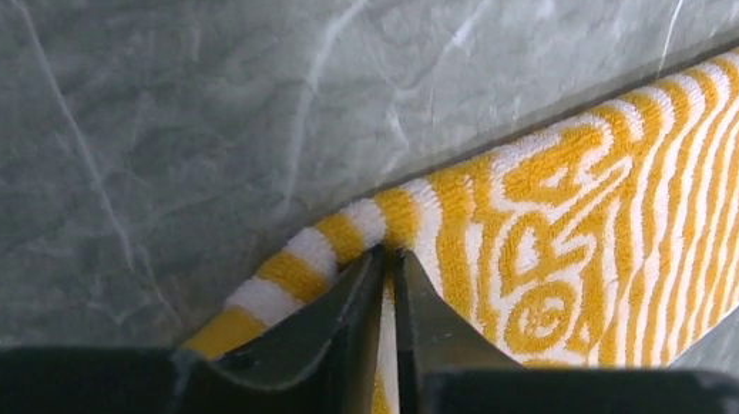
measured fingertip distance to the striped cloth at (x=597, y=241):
9 cm
